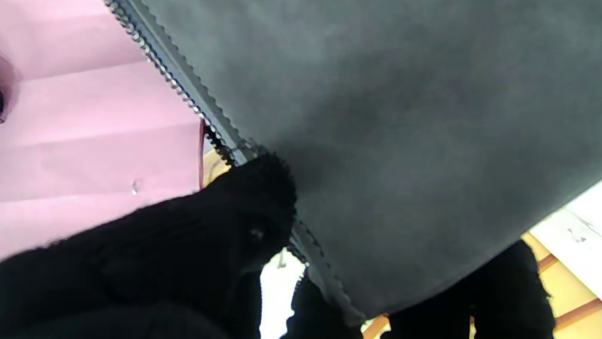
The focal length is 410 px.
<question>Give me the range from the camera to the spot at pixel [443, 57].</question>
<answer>4.6 in.</answer>
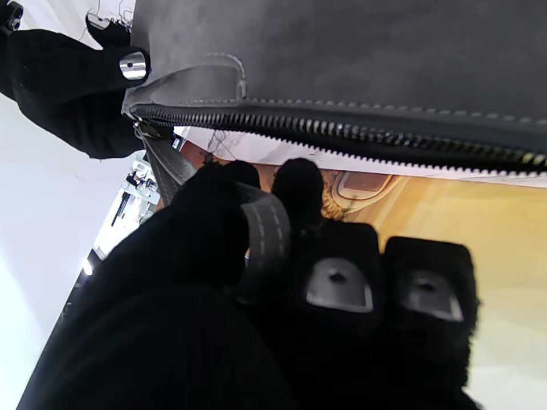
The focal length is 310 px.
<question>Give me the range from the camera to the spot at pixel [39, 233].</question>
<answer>43.8 in.</answer>
